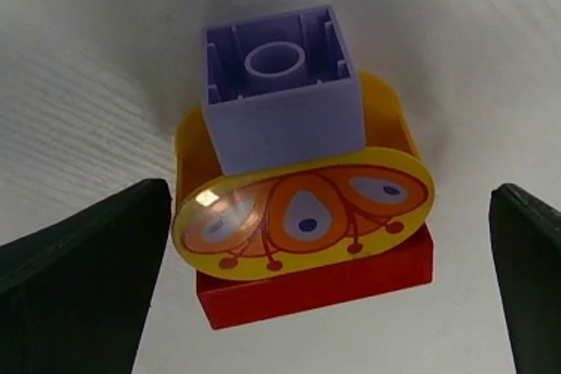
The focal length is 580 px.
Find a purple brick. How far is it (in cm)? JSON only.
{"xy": [281, 94], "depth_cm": 11.5}
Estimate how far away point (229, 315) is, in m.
0.157
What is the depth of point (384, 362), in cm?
25.6
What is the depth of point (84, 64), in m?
0.135
